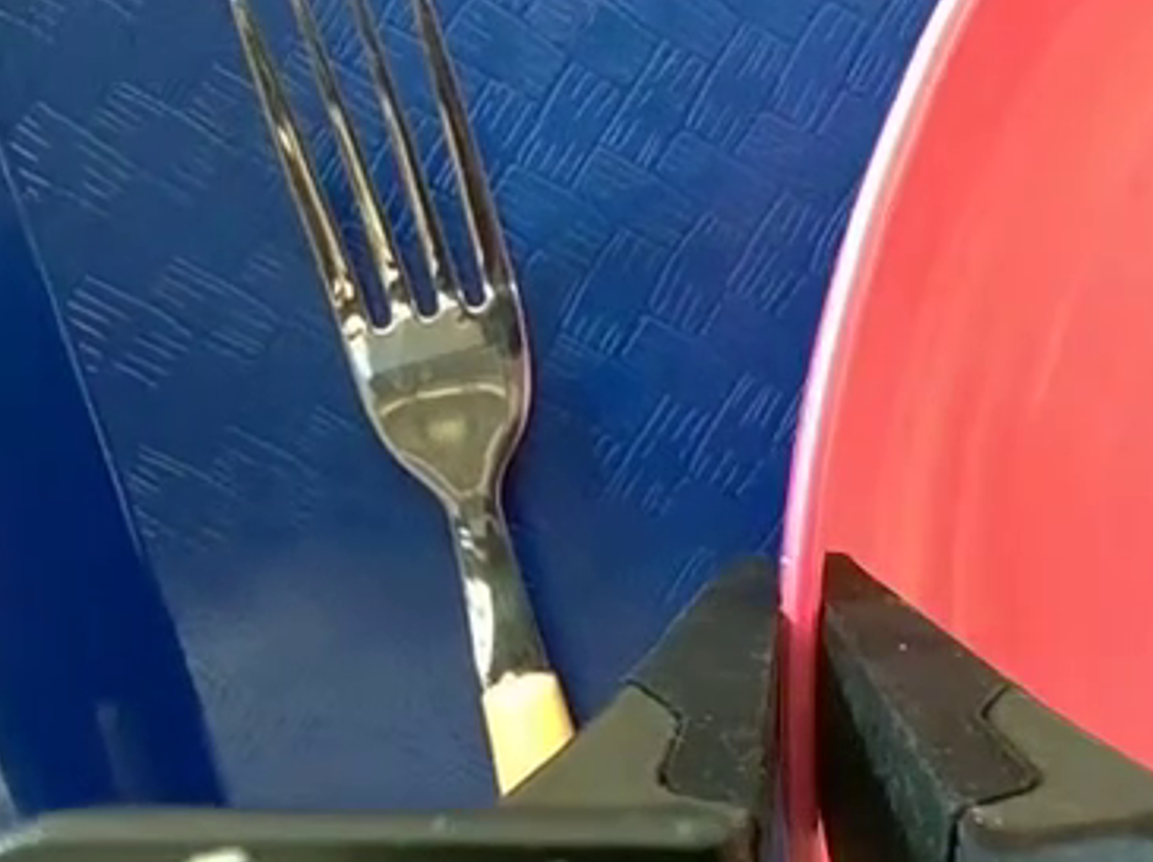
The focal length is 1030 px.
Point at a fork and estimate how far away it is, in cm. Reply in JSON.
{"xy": [437, 355], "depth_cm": 13.8}
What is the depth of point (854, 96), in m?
0.143
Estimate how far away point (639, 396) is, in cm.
14.5
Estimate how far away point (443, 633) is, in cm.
14.6
